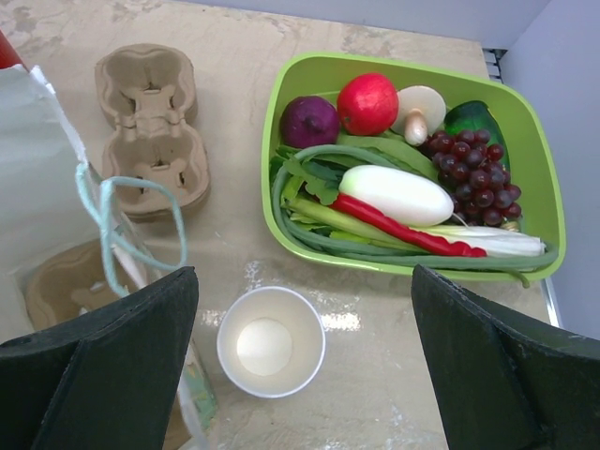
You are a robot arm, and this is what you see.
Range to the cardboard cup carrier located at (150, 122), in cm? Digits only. 39.6
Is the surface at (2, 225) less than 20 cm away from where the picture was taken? No
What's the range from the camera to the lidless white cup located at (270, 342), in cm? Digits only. 40.3
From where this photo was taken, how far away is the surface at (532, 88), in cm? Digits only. 60.0
